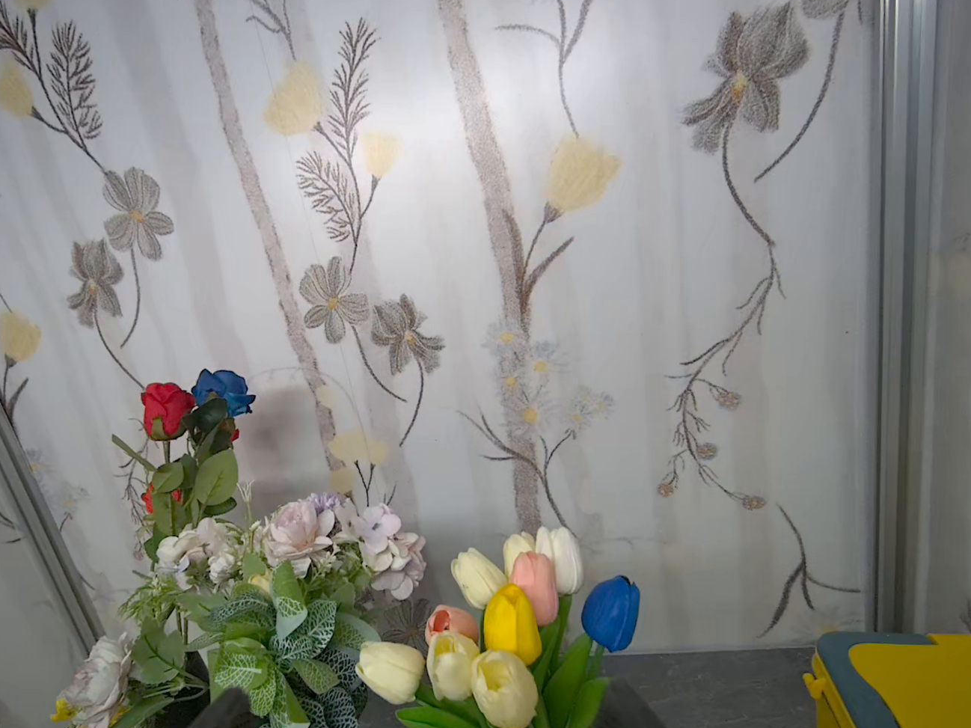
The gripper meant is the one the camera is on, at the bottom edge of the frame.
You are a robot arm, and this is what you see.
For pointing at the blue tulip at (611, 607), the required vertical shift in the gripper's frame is down.
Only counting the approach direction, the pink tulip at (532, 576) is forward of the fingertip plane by 200 mm.
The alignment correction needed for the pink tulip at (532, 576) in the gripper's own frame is 76 mm right and 144 mm down.
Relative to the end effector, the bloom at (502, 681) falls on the right.
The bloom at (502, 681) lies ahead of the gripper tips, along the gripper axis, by 121 mm.
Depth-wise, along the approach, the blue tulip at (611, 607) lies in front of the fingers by 180 mm.
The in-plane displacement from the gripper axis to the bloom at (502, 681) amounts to 44 mm right and 141 mm down.
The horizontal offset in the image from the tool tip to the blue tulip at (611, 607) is 123 mm right.
